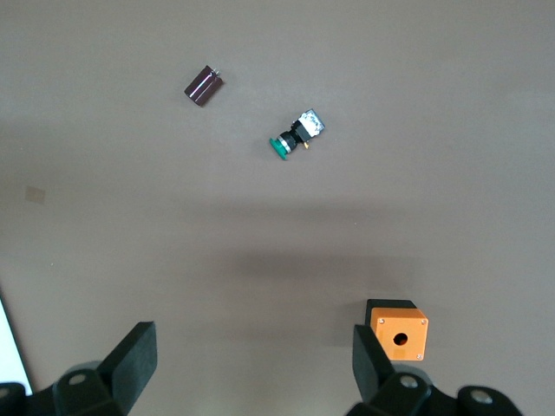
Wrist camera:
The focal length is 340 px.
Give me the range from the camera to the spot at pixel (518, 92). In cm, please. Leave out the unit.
50.1
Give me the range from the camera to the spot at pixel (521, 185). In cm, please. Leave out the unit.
52.7
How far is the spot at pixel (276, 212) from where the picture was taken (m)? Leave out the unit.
0.534
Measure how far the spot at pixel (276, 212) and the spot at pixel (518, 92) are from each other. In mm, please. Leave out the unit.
409
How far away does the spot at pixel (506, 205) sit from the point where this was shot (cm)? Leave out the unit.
53.3
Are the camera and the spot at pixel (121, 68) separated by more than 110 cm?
no
